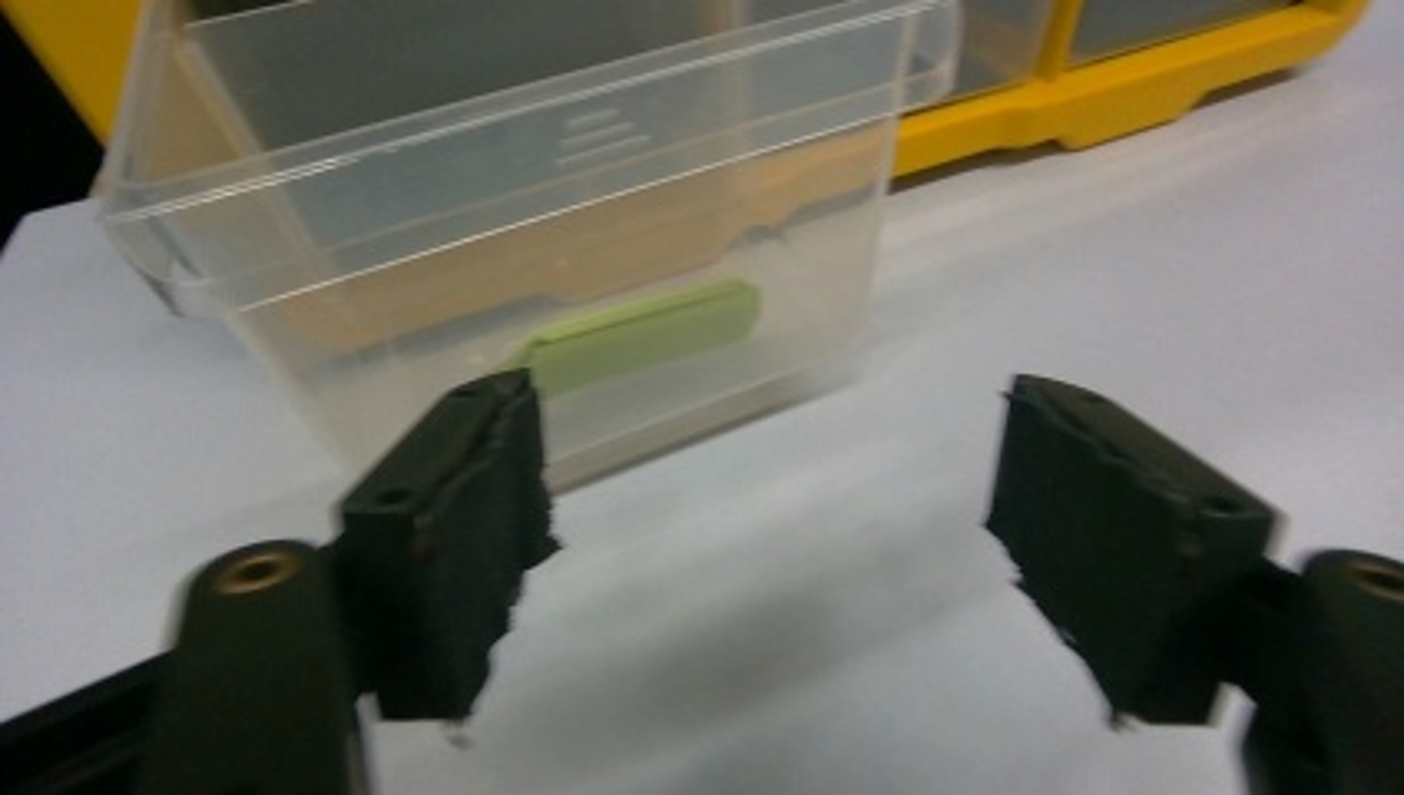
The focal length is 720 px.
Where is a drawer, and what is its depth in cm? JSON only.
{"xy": [495, 213], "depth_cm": 9.6}
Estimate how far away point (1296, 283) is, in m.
0.21
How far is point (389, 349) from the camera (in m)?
0.12
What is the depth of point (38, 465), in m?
0.19
